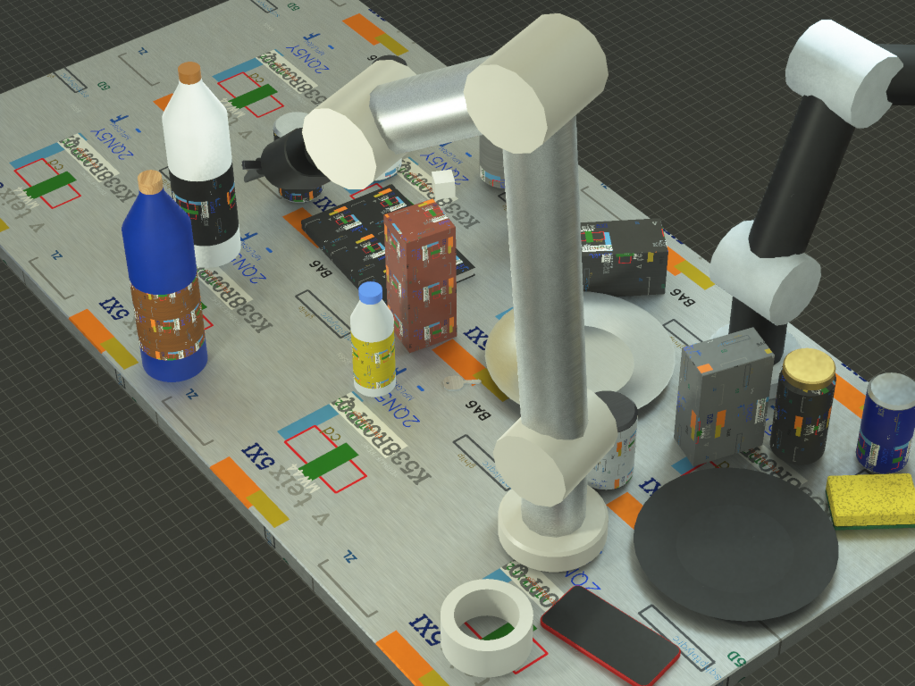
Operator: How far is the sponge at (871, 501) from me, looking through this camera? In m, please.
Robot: 2.50 metres
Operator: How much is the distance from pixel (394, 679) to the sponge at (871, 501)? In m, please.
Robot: 1.06 metres
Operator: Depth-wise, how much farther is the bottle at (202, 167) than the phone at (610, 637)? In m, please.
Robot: 0.38 metres
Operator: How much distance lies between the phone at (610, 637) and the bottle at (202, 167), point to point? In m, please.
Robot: 0.87 metres
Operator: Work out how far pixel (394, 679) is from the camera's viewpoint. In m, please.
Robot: 3.29 metres
